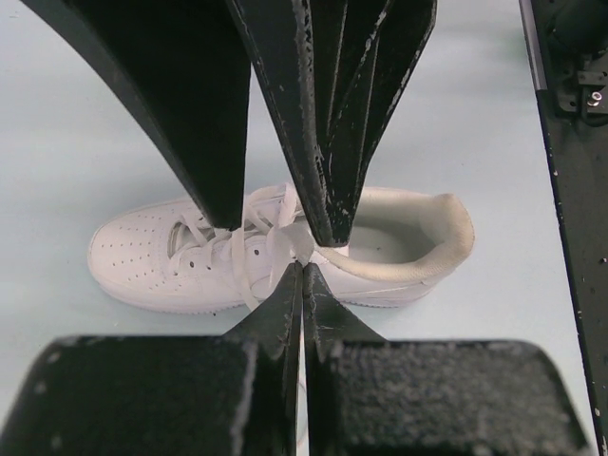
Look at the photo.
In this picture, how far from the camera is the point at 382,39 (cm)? 11.2 cm
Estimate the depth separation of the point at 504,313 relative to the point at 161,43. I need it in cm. 20.1 cm
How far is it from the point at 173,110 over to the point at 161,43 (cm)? 2.1 cm
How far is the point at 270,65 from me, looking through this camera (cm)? 8.4 cm
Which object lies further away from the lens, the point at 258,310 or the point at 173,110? the point at 173,110
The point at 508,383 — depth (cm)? 3.2 cm
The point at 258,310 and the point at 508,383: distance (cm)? 7.3 cm
